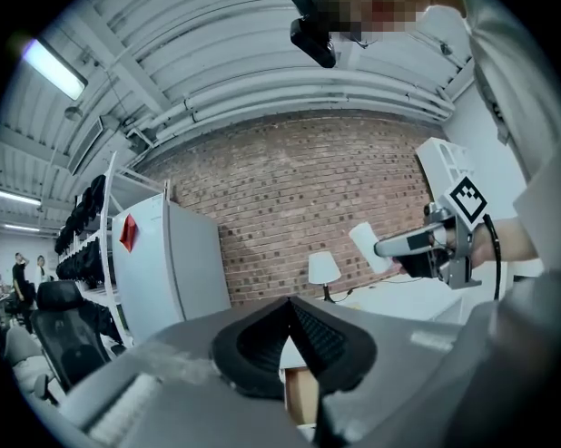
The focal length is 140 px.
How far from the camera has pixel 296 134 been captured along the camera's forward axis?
114.2cm

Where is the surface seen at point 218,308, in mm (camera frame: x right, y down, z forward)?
(-407, 550, 761)

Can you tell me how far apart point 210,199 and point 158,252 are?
74.1 centimetres

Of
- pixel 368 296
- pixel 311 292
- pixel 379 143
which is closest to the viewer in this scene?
pixel 368 296

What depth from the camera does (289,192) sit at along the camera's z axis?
107.7 cm

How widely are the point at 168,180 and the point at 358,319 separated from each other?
1611mm

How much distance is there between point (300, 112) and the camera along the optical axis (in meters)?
1.178

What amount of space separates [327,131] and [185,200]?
4.910 feet

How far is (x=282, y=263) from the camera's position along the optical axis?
1014mm

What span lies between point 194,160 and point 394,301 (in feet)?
6.467

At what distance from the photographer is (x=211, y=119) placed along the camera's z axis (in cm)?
103.4

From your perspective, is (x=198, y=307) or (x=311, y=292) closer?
(x=198, y=307)

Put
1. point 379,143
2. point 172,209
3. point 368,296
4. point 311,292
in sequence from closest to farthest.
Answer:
1. point 172,209
2. point 368,296
3. point 311,292
4. point 379,143

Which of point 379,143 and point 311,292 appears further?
point 379,143

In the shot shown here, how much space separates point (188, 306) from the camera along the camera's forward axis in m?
0.524

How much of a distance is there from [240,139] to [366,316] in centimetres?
148.7

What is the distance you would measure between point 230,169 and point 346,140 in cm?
111.1

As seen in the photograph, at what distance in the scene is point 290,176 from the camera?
1093 millimetres

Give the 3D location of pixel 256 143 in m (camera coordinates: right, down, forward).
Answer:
(-0.224, -0.745, 1.158)

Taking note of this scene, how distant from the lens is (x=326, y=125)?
113.7cm

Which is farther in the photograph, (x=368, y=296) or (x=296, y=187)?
(x=296, y=187)

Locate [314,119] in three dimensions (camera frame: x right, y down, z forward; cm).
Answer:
(33.4, -105.0, 115.5)

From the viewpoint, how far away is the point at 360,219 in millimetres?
1009
